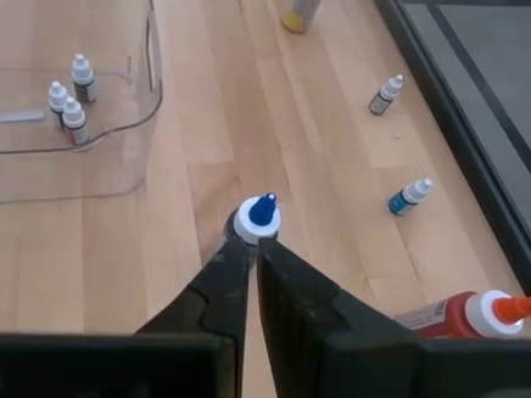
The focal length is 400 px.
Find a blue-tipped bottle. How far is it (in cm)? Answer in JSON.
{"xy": [257, 216], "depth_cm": 23.8}
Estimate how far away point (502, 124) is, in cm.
175.4
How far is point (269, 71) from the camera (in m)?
0.431
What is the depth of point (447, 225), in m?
0.366
